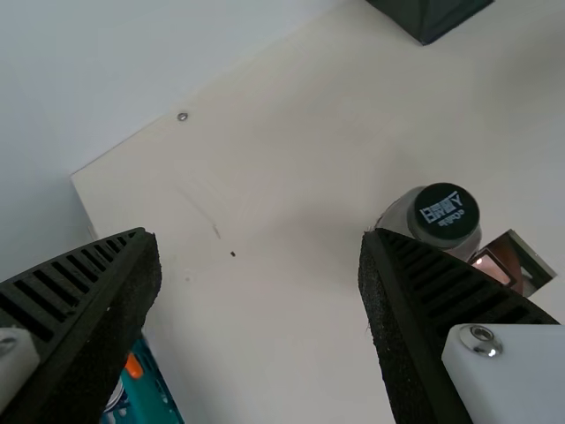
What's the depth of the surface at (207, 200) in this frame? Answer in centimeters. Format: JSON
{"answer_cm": 41.8}
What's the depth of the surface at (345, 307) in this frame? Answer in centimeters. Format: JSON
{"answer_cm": 35.3}
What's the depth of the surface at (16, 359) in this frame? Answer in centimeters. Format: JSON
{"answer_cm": 6.1}
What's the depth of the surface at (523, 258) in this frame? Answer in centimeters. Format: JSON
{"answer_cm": 34.6}
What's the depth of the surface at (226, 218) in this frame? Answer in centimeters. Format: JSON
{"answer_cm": 40.6}
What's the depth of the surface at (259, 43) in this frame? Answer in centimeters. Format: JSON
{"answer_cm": 47.1}
